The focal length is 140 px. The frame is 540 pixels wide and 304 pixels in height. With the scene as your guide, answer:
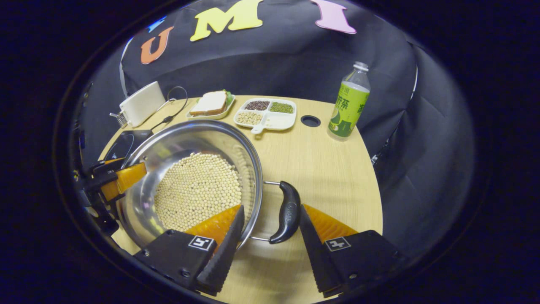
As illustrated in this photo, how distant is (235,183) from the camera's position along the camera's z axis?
0.213 m

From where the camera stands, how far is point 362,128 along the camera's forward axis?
0.589 meters

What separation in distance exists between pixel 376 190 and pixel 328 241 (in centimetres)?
21.8

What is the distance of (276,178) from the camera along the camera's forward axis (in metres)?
0.235

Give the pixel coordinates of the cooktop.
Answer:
(122, 143)

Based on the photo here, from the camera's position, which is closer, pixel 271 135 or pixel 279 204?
pixel 279 204

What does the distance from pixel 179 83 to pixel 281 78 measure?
558 millimetres

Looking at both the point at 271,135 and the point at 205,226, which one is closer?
the point at 205,226

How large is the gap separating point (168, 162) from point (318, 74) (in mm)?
615

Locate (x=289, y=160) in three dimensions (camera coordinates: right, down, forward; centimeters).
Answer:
(3.6, 1.1, 26.2)

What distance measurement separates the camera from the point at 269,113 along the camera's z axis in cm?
35.1

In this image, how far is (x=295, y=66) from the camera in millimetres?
440

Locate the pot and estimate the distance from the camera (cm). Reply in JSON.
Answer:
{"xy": [202, 134], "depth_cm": 23.3}

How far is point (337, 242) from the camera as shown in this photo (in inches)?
2.43

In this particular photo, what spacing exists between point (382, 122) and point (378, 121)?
0.086ft

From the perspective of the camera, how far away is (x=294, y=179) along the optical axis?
23.1 centimetres

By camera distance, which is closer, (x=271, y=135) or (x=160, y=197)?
(x=160, y=197)

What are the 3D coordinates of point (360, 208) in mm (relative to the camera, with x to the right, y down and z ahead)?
(155, 105, 182)

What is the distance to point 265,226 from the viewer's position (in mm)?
174
